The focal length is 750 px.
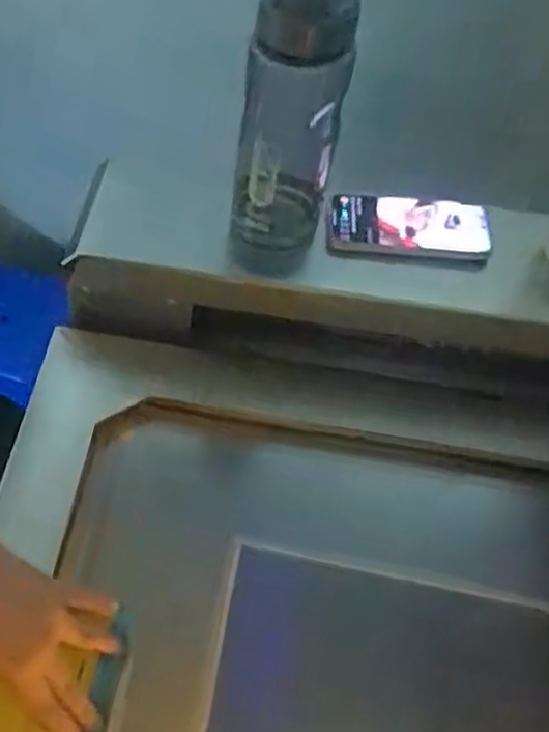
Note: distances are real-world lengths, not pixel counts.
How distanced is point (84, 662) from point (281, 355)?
39.1cm

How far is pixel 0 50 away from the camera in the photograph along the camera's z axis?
45.03 inches

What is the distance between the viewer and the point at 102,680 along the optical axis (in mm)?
568

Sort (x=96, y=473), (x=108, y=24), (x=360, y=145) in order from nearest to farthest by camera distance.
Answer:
1. (x=96, y=473)
2. (x=108, y=24)
3. (x=360, y=145)

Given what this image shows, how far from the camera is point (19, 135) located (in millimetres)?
1283

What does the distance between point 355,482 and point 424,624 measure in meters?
0.162

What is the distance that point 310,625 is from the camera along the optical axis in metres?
0.683

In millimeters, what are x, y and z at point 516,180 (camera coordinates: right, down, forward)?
(329, -249, 1153)

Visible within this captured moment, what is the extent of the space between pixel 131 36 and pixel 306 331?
47.0 cm

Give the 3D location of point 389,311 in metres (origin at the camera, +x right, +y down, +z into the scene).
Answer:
(0.109, -0.048, 0.780)

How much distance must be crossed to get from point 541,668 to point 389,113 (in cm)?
76.0

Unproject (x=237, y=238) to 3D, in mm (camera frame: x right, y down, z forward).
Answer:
(-43, -129, 819)

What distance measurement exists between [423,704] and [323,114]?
52.9cm

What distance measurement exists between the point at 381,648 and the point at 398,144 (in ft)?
2.424

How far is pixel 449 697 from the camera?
66.4 cm

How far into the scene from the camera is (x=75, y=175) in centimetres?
129.7

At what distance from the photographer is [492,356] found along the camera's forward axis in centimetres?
80.2

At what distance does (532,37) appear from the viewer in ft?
2.982

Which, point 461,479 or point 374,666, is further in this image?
point 461,479

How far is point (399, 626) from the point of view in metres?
0.685

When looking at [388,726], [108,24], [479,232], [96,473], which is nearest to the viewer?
[388,726]

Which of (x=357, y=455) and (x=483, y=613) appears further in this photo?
(x=357, y=455)

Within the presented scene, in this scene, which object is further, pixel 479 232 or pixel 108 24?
pixel 108 24
